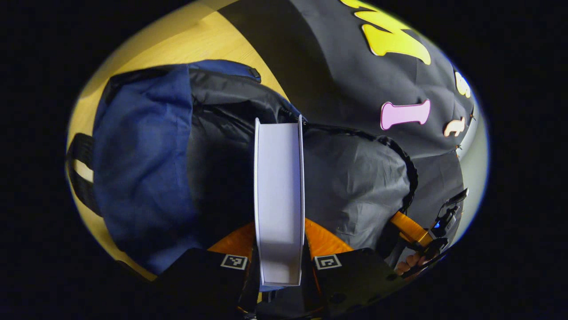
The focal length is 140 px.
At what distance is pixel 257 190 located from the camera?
100 millimetres

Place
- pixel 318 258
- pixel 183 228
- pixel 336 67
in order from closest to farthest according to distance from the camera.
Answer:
pixel 318 258, pixel 183 228, pixel 336 67

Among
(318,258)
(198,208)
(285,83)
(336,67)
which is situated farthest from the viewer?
(285,83)

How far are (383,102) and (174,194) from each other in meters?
0.618

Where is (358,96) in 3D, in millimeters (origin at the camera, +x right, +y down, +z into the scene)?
(261, -258, 391)

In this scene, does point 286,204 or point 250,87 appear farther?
point 250,87

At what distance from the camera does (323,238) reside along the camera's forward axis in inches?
3.71

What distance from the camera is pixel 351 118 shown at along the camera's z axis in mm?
517

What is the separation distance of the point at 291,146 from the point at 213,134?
98 millimetres

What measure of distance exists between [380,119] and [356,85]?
0.720ft

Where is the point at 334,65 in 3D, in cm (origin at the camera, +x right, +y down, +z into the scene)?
(14.5, -30.8, 28.7)

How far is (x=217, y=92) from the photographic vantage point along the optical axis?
0.371ft

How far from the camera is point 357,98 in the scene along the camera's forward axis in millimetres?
400

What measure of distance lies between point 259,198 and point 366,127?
0.628m

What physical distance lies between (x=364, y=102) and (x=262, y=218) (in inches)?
20.90

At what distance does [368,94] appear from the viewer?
37.0cm

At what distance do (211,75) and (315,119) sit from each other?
522 millimetres

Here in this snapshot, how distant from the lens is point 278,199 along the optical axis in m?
0.100

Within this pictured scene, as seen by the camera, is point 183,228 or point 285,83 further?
point 285,83

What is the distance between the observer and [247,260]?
6.0cm

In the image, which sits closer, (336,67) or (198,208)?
(198,208)

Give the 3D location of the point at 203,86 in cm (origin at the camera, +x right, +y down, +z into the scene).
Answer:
(-7.8, -8.3, 10.3)

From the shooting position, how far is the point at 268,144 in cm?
10.8
